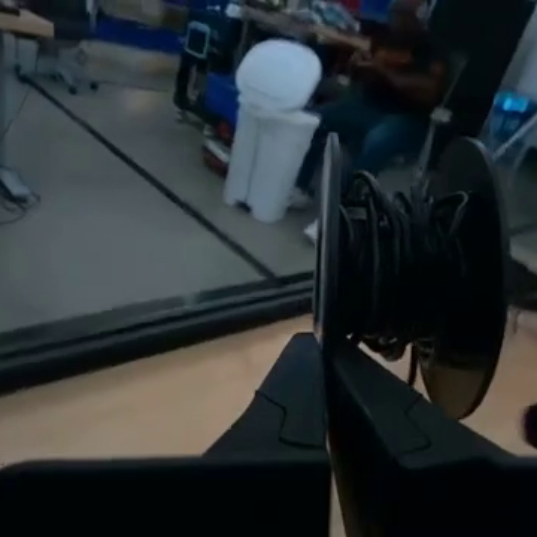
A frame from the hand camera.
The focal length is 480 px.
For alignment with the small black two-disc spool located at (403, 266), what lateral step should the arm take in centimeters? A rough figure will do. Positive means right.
2
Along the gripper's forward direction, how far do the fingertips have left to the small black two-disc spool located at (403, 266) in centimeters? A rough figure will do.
1
